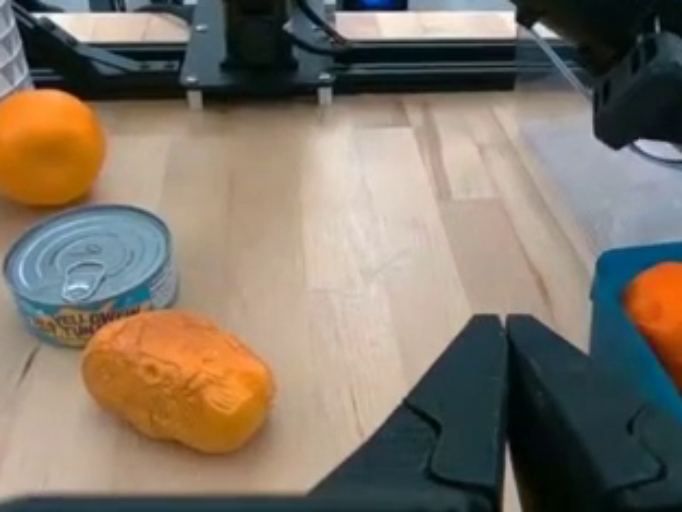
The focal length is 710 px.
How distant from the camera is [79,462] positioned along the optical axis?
0.347 m

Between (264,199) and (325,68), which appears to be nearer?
(264,199)

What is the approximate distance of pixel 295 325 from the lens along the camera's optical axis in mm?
411

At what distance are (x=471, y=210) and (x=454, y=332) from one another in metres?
0.120

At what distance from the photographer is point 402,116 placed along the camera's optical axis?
23.43 inches

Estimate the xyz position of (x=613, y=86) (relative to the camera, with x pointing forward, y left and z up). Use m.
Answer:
(0.373, -0.152, 0.095)

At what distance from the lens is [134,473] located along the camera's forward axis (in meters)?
0.342

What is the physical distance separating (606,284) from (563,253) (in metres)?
0.105

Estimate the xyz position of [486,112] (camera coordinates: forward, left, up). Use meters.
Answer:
(0.603, -0.128, 0.126)

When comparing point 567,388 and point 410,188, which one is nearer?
point 567,388

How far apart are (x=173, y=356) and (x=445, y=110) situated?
1.185 feet

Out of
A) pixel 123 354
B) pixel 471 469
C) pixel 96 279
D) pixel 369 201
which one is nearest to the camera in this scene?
pixel 471 469

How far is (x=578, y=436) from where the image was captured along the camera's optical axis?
0.066 metres

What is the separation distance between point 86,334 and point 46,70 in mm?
296

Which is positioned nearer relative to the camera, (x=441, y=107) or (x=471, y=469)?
(x=471, y=469)

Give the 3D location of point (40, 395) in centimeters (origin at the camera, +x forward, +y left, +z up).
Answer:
(37.9, 14.7, -6.9)

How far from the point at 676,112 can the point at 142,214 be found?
0.311 m

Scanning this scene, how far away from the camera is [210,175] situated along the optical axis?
0.529 meters

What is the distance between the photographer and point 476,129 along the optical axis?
57.9 centimetres

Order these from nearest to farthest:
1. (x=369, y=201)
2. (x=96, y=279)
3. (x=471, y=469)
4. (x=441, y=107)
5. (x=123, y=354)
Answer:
1. (x=471, y=469)
2. (x=123, y=354)
3. (x=96, y=279)
4. (x=369, y=201)
5. (x=441, y=107)

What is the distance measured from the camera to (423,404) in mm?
75

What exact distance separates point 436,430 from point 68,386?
348 millimetres

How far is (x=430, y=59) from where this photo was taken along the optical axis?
65.4cm
